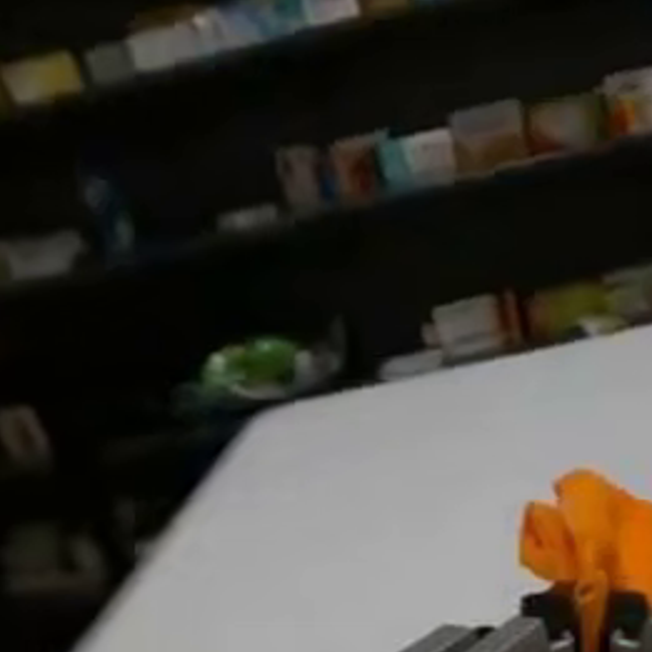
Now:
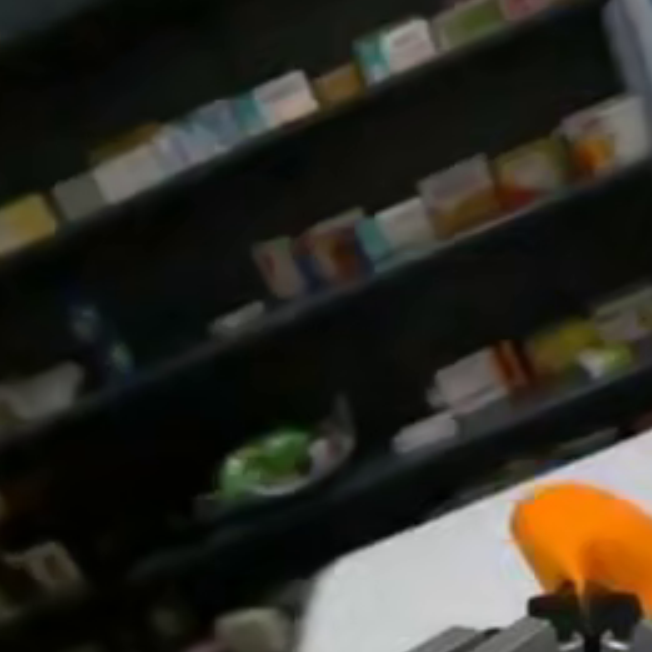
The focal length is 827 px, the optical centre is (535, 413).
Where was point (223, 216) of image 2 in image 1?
[251, 112]
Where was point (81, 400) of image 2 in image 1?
[76, 270]
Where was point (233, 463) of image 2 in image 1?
[217, 359]
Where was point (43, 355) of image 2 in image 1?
[47, 219]
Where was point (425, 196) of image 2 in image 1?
[453, 129]
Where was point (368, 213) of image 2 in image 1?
[393, 136]
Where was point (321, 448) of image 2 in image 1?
[306, 361]
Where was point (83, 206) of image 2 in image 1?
[112, 70]
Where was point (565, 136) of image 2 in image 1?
[603, 94]
